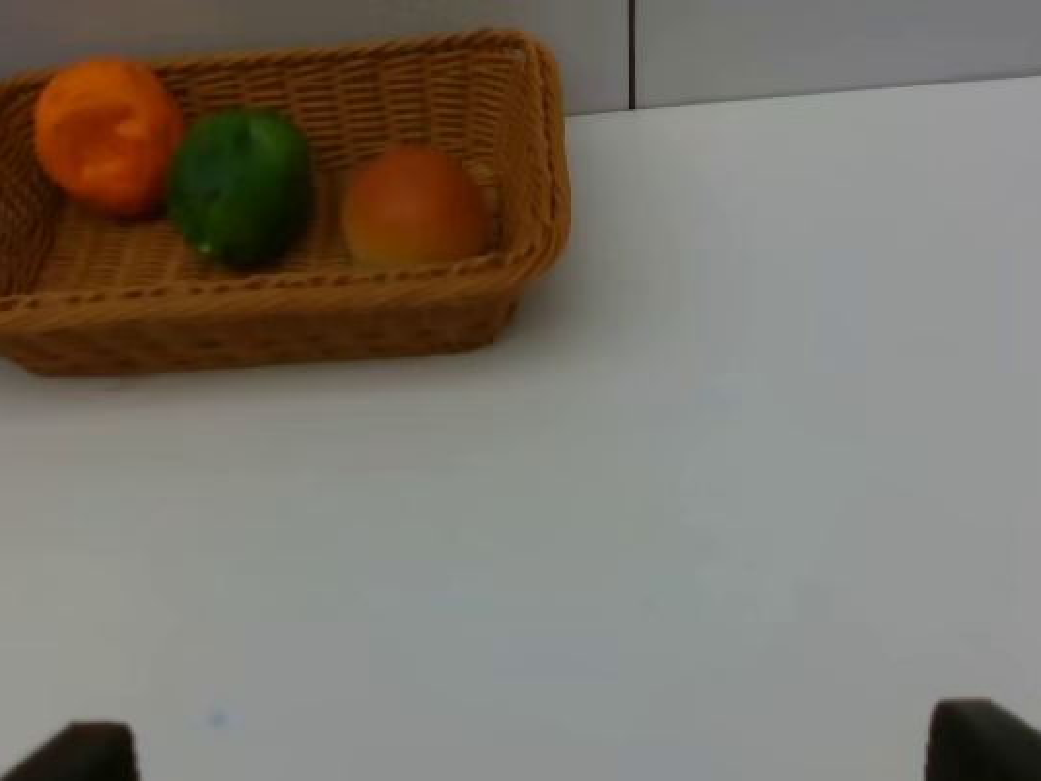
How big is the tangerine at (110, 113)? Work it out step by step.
Physical span ≈ 6.9 cm
Edge pixels: (82, 200), (127, 63)
Apparent span = √((127 - 82)² + (200 - 63)²) = 144 px
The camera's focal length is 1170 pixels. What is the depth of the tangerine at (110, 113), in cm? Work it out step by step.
Depth = focal length × physical span / apparent span = 1170 × 6.9 / 144 = 56.1 cm
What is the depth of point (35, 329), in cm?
48.3
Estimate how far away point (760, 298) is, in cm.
53.8
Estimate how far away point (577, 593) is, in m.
0.444
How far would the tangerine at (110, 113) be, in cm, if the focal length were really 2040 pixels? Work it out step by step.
Depth = focal length × physical span / apparent span = 2040 × 6.9 / 144 = 97.8 cm
